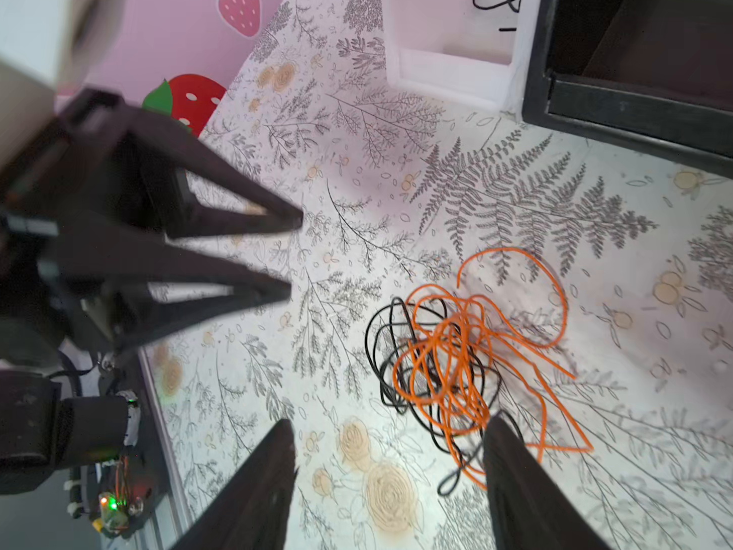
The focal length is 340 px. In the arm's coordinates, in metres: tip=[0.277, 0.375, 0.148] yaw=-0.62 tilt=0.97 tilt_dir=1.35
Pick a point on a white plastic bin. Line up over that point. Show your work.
White plastic bin: at (450, 26)
Where the gripper would land: (497, 414)
Error right in the image ≈ 0.002 m
Error up in the image ≈ 0.286 m
Image right, in the arm's axes = (cos(yaw), sin(yaw)) = (cos(-0.62), sin(-0.62)) = (0.814, -0.581)
Image up, in the arm's axes = (-sin(yaw), cos(yaw)) = (0.581, 0.814)
Move = error right · image right + error up · image up = 0.002 · (0.814, -0.581) + 0.286 · (0.581, 0.814) = (0.168, 0.232) m
Goal = tip + move = (0.277, 0.375) + (0.168, 0.232) = (0.445, 0.607) m
Distance to move = √(0.168² + 0.232²) = 0.286 m
Already lined up (within 0.02 m)? 0.286 ≥ 0.02, so no
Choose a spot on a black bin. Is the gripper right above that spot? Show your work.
Black bin: at (701, 58)
Where the gripper would land: (497, 414)
Error right in the image ≈ 0.143 m
Error up in the image ≈ 0.177 m
Image right, in the arm's axes = (cos(yaw), sin(yaw)) = (cos(-0.62), sin(-0.62)) = (0.814, -0.581)
Image up, in the arm's axes = (-sin(yaw), cos(yaw)) = (0.581, 0.814)
Move = error right · image right + error up · image up = 0.143 · (0.814, -0.581) + 0.177 · (0.581, 0.814) = (0.219, 0.061) m
Goal = tip + move = (0.277, 0.375) + (0.219, 0.061) = (0.496, 0.436) m
Distance to move = √(0.219² + 0.061²) = 0.227 m
Lined up (within 0.02 m)? 0.227 ≥ 0.02, so no
